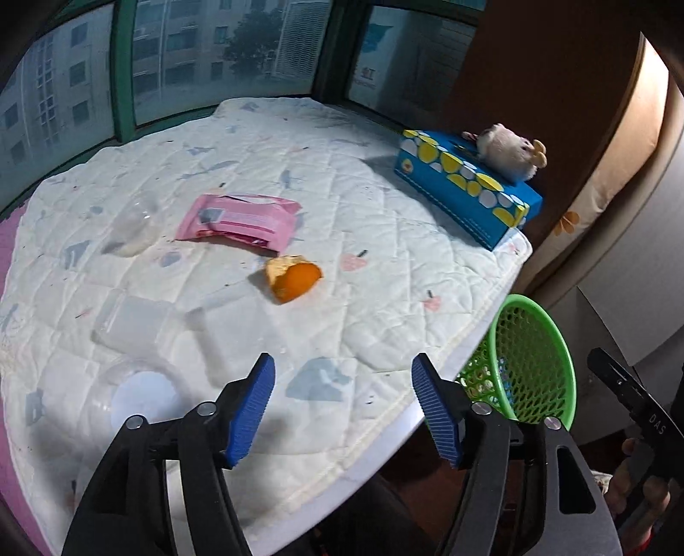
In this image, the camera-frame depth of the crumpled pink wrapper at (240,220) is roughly 24.8 cm.
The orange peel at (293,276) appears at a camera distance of 21.8 cm.
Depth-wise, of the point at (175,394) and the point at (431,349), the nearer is the point at (175,394).
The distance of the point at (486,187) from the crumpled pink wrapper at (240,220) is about 30.6 cm.
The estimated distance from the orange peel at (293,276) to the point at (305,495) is 17.0 cm.
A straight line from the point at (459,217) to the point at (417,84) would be 83.8 cm long.
